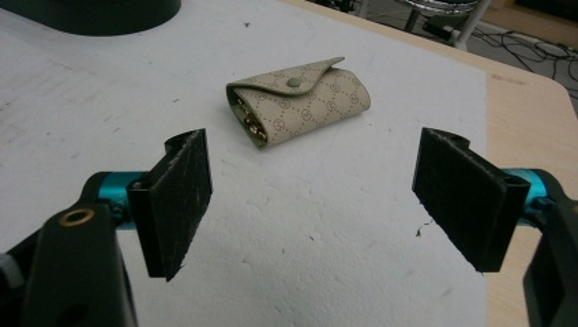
1. Would pixel (304, 81) be farther from the viewpoint than pixel (14, 19)?
No
2. From the camera, how far is the beige patterned key pouch seen at (300, 102)? Report lengths in millimeters. Number only.
221
3. 100 mm — is pixel (506, 271) closer than that to the camera?
No
4. Length of the straight line joining the beige patterned key pouch seen at (300, 102) and pixel (14, 19)? Report lengths in millimeters. Number only.
304
5. What's the spatial distance between pixel (135, 190) and pixel (420, 18)? Report lengths in millimeters. Number only.
2301
6. Which sits in front relative to the camera, pixel (216, 132) or pixel (135, 190)?
pixel (135, 190)
7. Which is the closer of the two, pixel (321, 135) or pixel (420, 18)?
pixel (321, 135)
